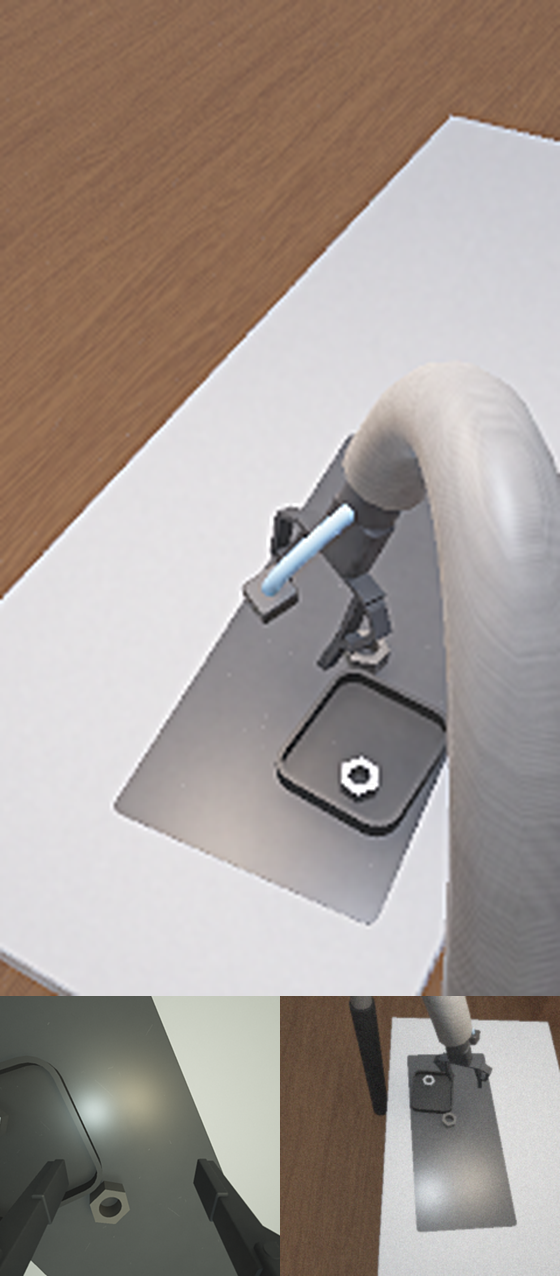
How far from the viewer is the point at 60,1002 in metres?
0.16

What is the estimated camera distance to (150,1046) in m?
0.19

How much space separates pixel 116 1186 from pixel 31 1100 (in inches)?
4.82

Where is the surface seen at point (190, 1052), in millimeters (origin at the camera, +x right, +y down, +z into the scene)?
(56, -94, 205)

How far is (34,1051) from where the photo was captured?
6.52 inches

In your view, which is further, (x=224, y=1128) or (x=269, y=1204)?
(x=269, y=1204)

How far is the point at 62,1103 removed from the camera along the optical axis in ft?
0.59

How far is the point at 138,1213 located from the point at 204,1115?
149 millimetres

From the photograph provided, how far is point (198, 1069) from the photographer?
0.21 m

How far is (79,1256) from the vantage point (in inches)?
8.97

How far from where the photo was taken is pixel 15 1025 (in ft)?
0.52

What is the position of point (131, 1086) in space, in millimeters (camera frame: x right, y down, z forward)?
(-9, -53, 196)

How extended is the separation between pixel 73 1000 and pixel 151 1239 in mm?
285

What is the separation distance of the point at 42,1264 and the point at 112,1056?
246mm

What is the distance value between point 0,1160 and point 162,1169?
0.556ft

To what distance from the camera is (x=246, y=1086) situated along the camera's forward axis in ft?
0.77

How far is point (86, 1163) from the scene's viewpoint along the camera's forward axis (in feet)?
0.66

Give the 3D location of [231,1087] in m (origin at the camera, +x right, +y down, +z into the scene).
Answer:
(0.114, -0.061, 0.229)

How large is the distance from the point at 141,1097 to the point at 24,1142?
12.6 cm
